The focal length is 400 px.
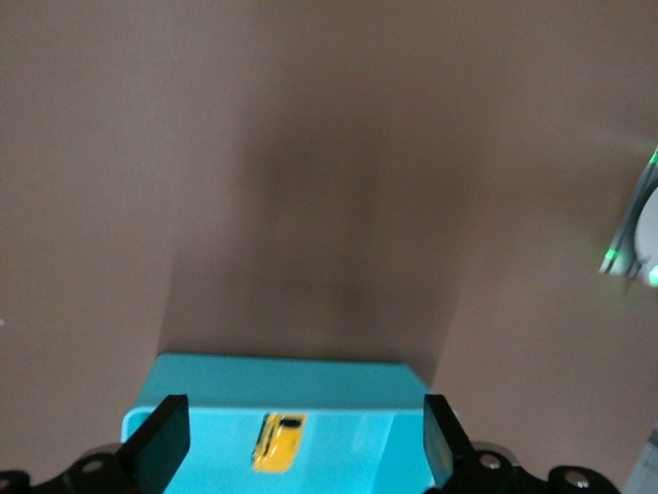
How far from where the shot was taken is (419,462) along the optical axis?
18.64 inches

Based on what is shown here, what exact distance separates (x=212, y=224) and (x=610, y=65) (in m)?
0.477

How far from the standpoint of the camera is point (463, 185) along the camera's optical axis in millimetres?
449

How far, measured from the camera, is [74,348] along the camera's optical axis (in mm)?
395

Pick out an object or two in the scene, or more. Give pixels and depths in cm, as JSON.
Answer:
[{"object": "teal box", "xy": [288, 377], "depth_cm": 41.8}, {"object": "yellow beetle car", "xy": [279, 442], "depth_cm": 46.0}]

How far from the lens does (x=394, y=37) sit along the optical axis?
38.2 cm

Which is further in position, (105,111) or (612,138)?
(612,138)

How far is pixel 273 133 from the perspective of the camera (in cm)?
38.2

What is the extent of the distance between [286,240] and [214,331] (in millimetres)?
126

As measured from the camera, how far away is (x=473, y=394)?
555 millimetres

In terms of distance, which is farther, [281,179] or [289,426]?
[289,426]

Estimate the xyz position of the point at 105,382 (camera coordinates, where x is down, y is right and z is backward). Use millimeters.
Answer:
(137, -237, -414)

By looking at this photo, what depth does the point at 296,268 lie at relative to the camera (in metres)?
0.429

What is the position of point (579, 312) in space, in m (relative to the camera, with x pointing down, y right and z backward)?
(0.086, 0.349, -0.559)

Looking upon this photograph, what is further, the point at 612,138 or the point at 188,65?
the point at 612,138

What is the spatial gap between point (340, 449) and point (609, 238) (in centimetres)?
45.4

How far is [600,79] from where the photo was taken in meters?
0.453

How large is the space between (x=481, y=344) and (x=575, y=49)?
36.4cm
